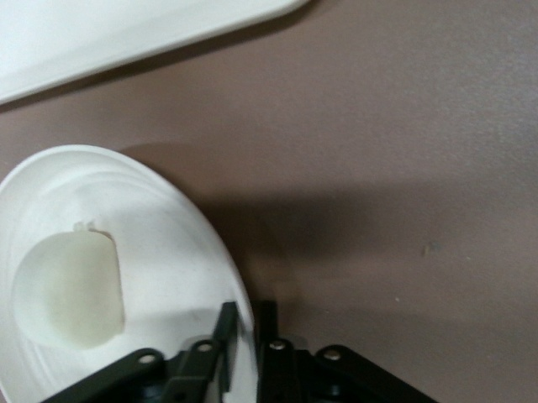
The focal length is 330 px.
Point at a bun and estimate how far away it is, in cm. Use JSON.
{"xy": [71, 290], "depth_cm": 16.3}
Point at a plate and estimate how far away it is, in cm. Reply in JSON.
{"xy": [160, 244], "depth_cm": 17.7}
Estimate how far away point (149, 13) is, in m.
0.163
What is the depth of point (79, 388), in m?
0.095
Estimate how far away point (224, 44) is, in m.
0.152
